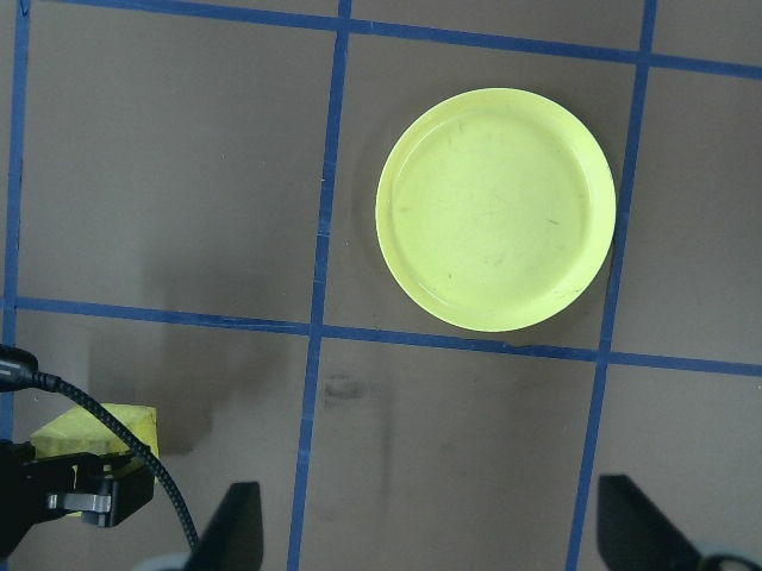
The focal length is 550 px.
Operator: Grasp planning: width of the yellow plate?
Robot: 18.5 cm
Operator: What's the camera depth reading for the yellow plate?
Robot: 43.6 cm
